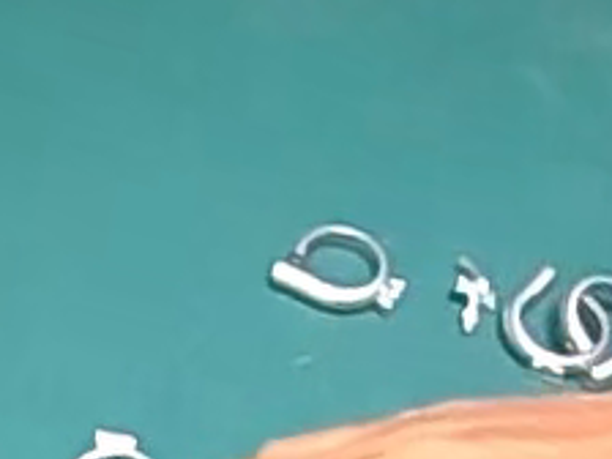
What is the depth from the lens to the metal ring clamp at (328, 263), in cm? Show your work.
Opposite edges: (268, 282), (405, 282)
True span across the view ≈ 3.2 cm
Span in the image = 405 - 268 = 137 px
Focal length ≈ 1610 px
Depth = focal length * true span / span in the image = 1610 * 3.2 / 137 = 37.6 cm
